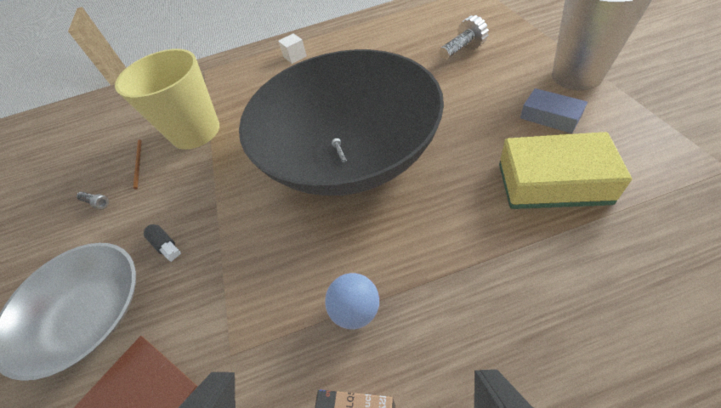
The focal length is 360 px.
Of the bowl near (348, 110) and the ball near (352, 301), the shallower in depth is the ball.
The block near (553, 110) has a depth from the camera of 36.0 cm.
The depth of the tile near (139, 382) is 27.1 cm.
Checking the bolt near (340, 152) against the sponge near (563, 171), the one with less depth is the sponge.
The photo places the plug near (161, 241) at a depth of 33.4 cm.
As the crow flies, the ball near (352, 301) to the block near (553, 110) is 27.7 cm.
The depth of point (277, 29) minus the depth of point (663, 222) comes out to 216.8 cm.
